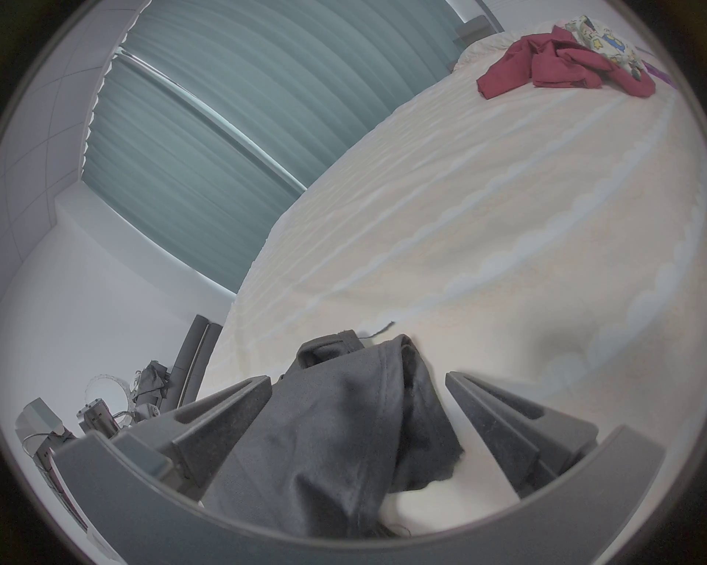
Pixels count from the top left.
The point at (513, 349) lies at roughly 7.9 cm from the camera.
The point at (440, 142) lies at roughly 25.5 cm from the camera.
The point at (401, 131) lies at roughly 45.5 cm from the camera.
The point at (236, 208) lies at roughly 146.0 cm from the camera.
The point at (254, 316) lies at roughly 41.3 cm from the camera.
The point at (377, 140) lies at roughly 59.3 cm from the camera.
